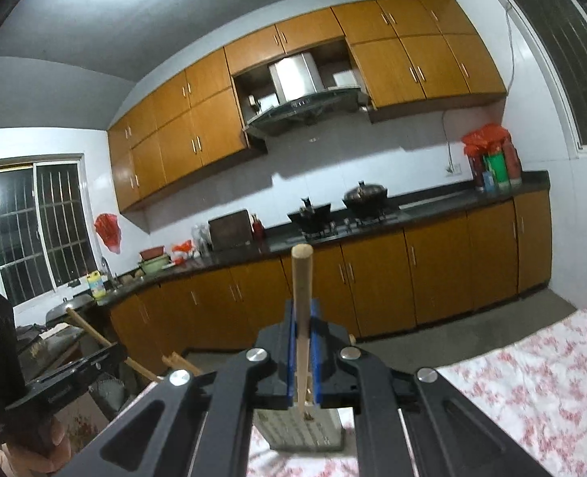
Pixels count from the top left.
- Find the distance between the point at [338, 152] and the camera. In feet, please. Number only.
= 6.1
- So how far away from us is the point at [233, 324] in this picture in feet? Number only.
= 5.7
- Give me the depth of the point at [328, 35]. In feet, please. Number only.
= 4.4
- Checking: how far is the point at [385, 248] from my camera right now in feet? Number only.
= 4.4
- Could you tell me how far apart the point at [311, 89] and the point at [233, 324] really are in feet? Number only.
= 5.8
